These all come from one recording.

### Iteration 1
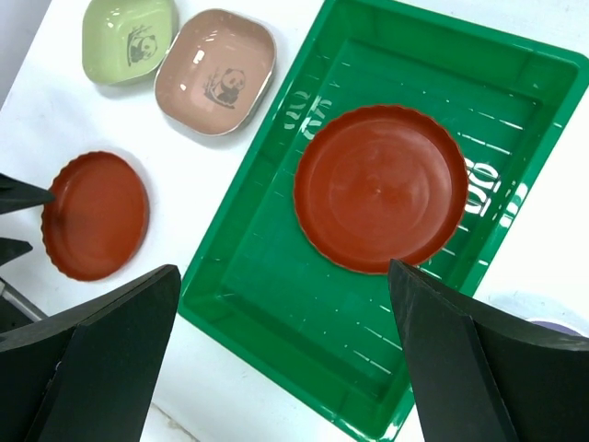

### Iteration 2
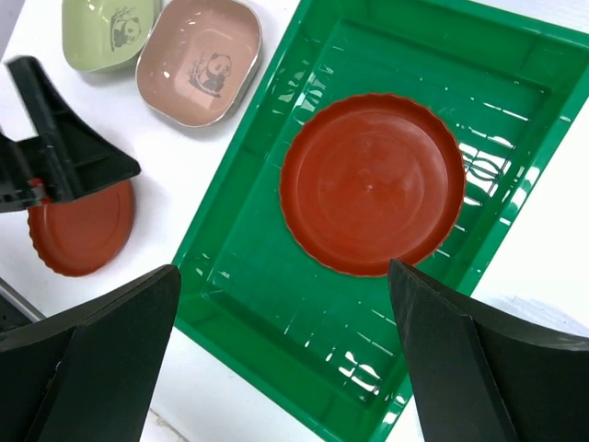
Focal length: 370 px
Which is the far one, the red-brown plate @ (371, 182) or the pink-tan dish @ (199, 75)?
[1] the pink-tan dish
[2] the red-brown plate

[1] the pink-tan dish

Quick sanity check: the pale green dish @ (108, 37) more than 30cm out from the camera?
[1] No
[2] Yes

[2] Yes

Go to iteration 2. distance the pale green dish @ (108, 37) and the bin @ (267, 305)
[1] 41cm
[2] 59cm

[1] 41cm

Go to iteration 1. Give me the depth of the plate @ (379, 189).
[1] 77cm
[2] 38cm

[2] 38cm

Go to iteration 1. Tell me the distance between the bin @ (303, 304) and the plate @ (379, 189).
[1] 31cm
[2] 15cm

[2] 15cm

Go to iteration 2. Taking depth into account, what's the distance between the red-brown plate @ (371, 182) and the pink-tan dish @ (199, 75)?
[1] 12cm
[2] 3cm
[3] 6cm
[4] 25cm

[4] 25cm

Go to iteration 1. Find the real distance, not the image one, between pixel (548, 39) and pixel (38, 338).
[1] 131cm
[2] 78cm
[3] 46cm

[3] 46cm

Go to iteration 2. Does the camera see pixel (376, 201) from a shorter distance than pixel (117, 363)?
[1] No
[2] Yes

[1] No

